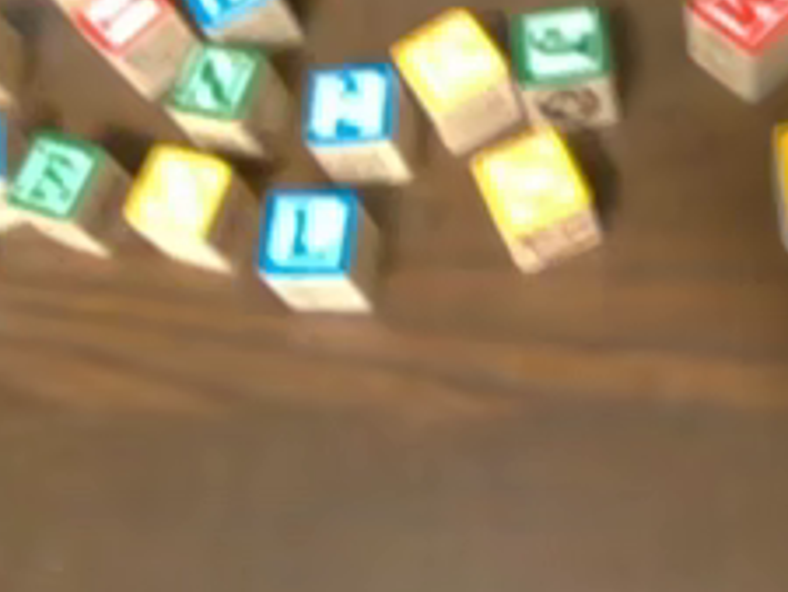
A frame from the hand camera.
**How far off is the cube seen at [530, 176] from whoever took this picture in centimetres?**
36.2 centimeters

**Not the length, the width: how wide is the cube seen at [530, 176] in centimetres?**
3.1 centimeters

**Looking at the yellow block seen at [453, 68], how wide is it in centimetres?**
3.1 centimeters

